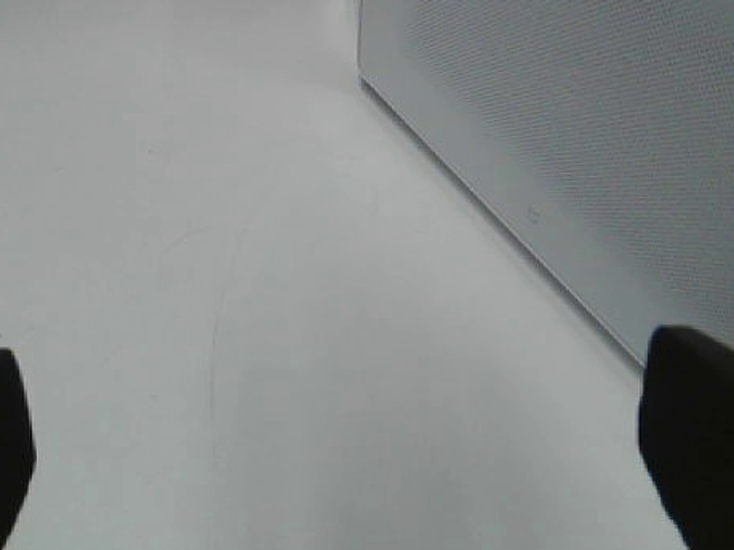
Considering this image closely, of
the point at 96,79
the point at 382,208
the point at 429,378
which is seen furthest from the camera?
the point at 96,79

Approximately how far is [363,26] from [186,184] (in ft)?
0.506

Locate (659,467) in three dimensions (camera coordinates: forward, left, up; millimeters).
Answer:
(122, -44, -29)

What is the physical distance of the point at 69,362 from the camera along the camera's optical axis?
15.73 inches

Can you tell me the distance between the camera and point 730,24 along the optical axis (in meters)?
0.279

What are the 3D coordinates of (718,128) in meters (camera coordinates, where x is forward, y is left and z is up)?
(0.302, -0.132, 0.055)

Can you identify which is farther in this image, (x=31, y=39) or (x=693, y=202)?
(x=31, y=39)

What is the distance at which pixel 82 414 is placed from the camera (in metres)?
0.382

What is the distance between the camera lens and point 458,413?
1.282 ft

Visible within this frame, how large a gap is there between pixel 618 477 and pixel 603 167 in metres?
0.142

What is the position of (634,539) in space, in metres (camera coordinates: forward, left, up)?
(0.358, -0.116, -0.115)

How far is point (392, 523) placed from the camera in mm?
357

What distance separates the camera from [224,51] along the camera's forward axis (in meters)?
0.559

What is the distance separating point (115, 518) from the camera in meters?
0.353

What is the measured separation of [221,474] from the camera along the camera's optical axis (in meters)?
0.367

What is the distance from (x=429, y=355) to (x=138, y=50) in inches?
12.55

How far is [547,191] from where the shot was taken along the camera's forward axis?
41.0cm

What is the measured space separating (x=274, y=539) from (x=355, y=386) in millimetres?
84

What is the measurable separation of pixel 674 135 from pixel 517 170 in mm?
112

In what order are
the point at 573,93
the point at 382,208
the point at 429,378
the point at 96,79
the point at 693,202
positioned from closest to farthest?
the point at 693,202 < the point at 573,93 < the point at 429,378 < the point at 382,208 < the point at 96,79

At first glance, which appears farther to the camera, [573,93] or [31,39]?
[31,39]

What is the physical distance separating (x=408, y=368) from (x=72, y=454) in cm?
16.6
